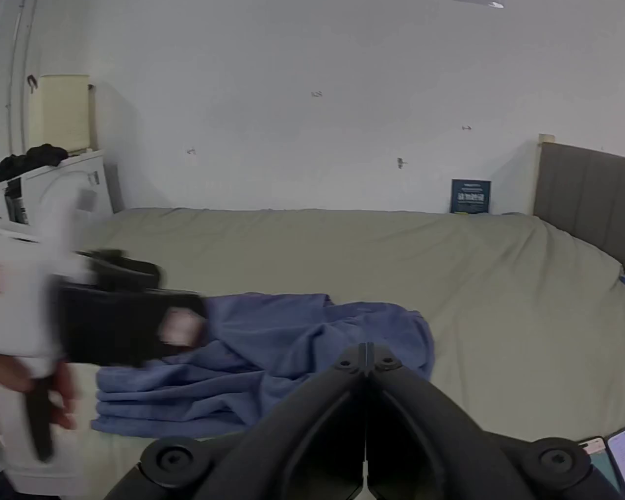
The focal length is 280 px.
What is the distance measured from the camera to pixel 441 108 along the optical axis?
0.928 meters

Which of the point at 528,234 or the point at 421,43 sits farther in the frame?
the point at 421,43

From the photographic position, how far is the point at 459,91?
2.879 ft

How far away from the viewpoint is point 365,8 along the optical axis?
823mm

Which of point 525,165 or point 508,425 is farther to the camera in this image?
point 525,165

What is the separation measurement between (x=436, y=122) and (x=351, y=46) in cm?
47.2

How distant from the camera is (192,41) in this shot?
1032 millimetres

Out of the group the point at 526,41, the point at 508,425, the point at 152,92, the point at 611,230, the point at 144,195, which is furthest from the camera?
the point at 144,195

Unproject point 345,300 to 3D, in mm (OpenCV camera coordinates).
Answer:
(63, 99, 533)

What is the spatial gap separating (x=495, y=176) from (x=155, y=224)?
1.465 m

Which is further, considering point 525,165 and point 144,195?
point 144,195

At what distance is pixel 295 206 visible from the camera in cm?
125.0

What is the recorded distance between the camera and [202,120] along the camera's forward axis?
1191 mm

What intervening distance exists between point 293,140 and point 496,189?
91.0cm

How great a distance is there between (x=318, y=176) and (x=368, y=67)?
1.651ft

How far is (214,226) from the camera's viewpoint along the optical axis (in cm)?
101.5

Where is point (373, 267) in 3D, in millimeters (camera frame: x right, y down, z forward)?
(143, 43, 641)

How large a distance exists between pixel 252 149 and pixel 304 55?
1.533ft

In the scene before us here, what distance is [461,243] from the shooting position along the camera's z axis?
71.2 cm

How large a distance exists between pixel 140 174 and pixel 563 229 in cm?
201.6

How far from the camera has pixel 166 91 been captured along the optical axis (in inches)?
46.02

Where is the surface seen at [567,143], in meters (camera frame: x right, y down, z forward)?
(1.105, -0.461, 0.801)

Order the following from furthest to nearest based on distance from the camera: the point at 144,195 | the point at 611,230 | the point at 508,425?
the point at 144,195, the point at 611,230, the point at 508,425
